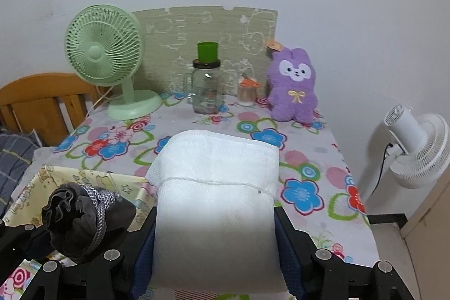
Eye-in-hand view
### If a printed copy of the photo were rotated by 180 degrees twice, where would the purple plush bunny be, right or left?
right

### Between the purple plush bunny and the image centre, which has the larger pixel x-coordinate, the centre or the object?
the object

